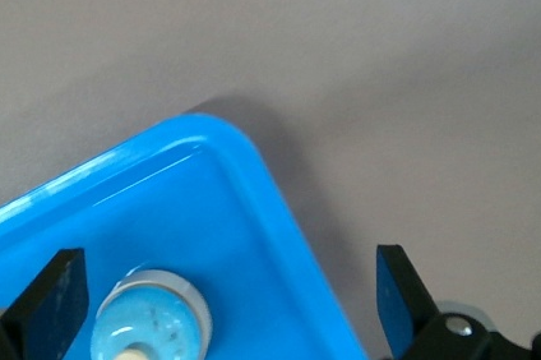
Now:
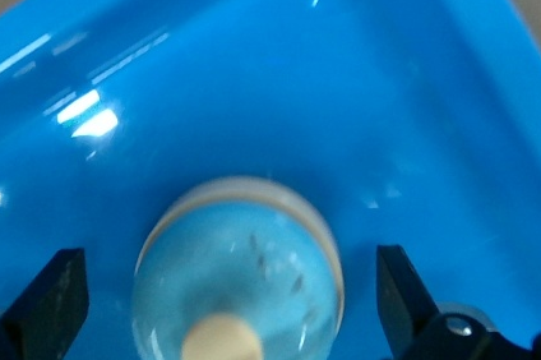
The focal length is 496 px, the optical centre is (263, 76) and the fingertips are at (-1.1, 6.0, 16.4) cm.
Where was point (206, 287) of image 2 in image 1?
[127, 333]
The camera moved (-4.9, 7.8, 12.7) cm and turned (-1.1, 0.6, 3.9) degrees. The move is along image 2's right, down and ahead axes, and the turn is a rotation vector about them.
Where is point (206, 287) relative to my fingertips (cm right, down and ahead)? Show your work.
In image 1: (127, 333)
Lens distortion: small
Corrected for the turn = (127, 333) rotated by (1.1, -0.6, -3.9) degrees = (140, 330)
Disparity in x = 140 - 206 = -66 px
Pixels from centre = 140 - 263 = -123 px
Depth = (focal length × move right - pixels from centre × move ahead) / disparity = (496 × (-4.9) - (-123) × 12.7) / (-66) = (-2430.4 - (-1562.1)) / (-66) = -868.3 / (-66) = 13.2 cm
Right of the camera = (x - centre x) × depth / focal length = (206 - 263) × 13.2 / 496 = -1.5 cm
Down from the camera = (y - centre y) × depth / focal length = (287 - 76) × 13.2 / 496 = 5.6 cm
From the fingertips = (right, down, depth) - fingertips = (-1.5, 5.6, 13.2) - (-1.1, 6.0, 16.4) = (-0.4, -0.4, -3.2) cm
Between the fingers? maybe
